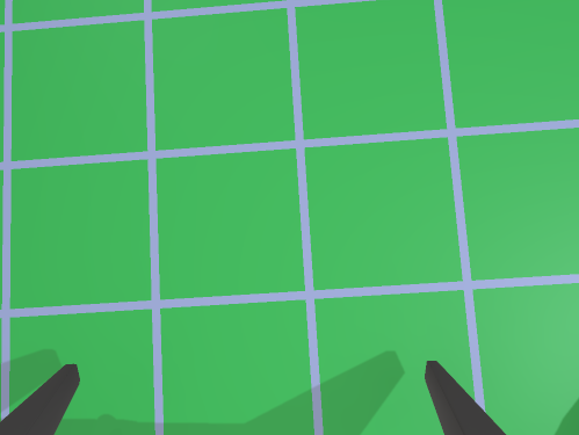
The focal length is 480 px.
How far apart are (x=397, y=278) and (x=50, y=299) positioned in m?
0.11

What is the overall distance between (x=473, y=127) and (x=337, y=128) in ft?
0.15

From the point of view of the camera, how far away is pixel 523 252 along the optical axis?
154 millimetres

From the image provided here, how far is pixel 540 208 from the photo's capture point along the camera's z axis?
0.16m

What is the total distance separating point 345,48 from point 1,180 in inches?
4.96

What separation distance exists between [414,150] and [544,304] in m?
0.06

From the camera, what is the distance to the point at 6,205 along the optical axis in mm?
165

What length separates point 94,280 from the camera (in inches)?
6.27

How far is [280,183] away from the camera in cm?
16.1

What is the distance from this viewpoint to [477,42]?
166 millimetres

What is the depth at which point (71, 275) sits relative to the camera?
160 mm

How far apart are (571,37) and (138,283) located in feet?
0.54

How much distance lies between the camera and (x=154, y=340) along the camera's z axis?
155 mm

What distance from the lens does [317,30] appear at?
0.17 metres

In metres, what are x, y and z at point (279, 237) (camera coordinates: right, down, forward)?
(-0.003, 0.007, 0.159)

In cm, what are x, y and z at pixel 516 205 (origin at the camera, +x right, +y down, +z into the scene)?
(7.4, -0.4, 15.7)

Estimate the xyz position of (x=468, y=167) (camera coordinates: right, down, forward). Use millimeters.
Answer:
(59, -16, 159)
